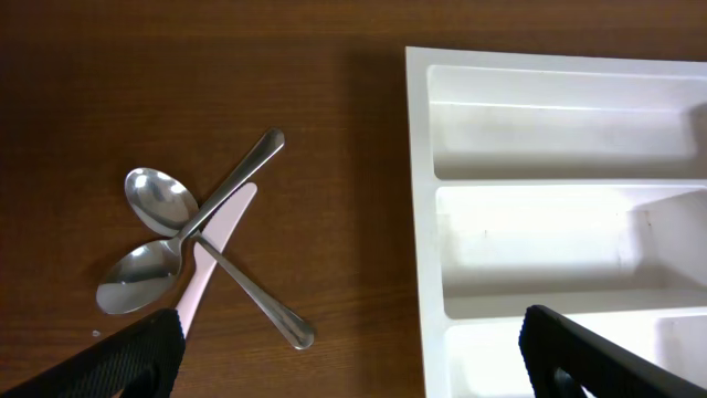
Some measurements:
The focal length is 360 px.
sideways move needed to align with the white container near (586, 244) in cm? -> Right by 21.2 cm.
Is the metal utensil near (138, 280) within a radius of 30 cm around the gripper fingertips? -> Yes.
Does the TCP fall short of the white container near (586, 244) after 50 cm along its heading? -> No.
